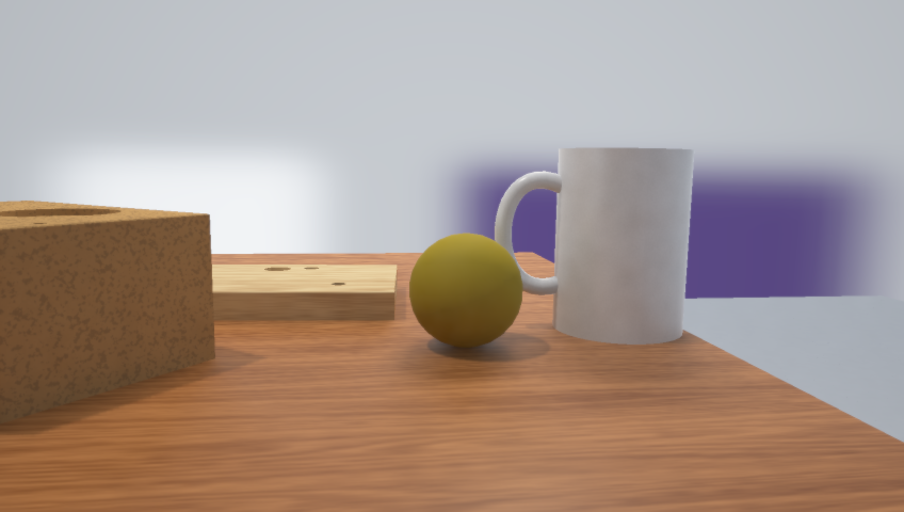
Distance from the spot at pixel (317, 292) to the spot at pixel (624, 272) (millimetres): 179 mm
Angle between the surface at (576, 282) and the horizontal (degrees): 90 deg
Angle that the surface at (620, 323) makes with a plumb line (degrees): 0 deg
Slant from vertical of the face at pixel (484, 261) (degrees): 39 deg
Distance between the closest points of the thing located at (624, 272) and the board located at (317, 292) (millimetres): 67 mm
